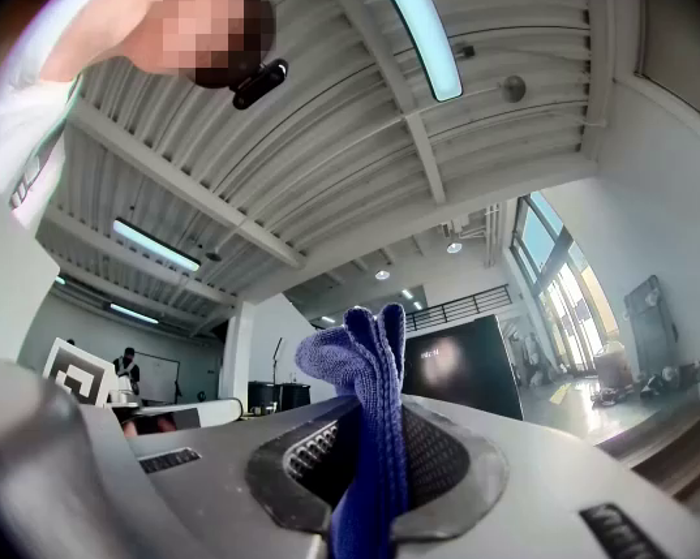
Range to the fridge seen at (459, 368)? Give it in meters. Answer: The fridge seen at (459, 368) sits about 0.440 m away.
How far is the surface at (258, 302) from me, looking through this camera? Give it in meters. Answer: It's about 3.451 m away.
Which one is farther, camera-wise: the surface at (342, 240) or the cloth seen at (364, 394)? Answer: Farther: the surface at (342, 240)
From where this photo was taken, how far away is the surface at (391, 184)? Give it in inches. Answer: About 76.2 in.
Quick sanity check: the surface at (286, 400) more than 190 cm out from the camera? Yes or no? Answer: yes
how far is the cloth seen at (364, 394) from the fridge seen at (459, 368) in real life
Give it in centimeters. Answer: Around 48.5 cm, point to point.
